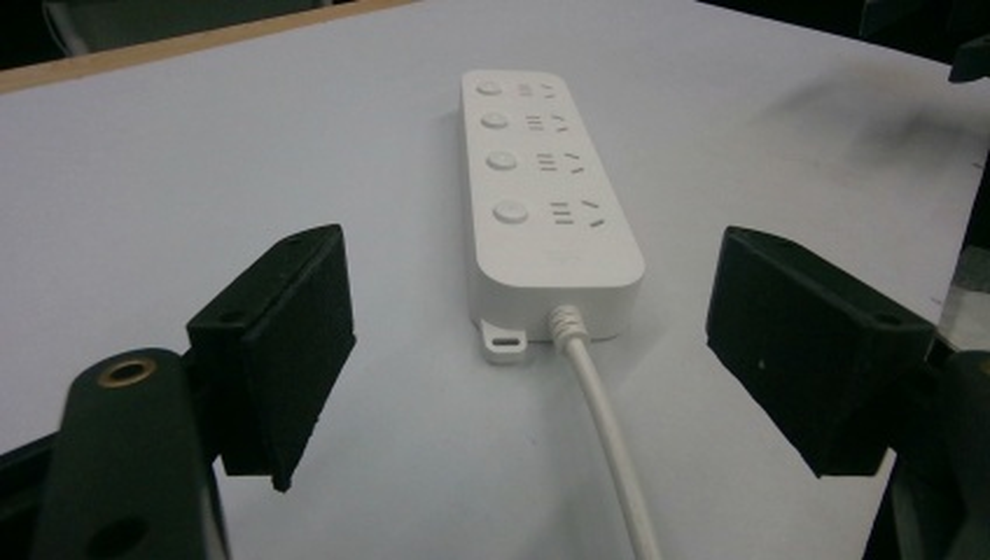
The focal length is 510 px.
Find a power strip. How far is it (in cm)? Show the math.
Location: (538, 190)
Opposite edges: (469, 217), (621, 212)
Apparent size = sqrt((621 - 469)^2 + (217 - 212)^2) = 152 px
Actual size ≈ 6.8 cm
Distance = focal length * actual size / apparent size = 510 * 6.8 / 152 = 22.8 cm
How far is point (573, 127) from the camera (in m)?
0.285
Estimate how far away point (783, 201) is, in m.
0.300
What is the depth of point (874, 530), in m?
0.162
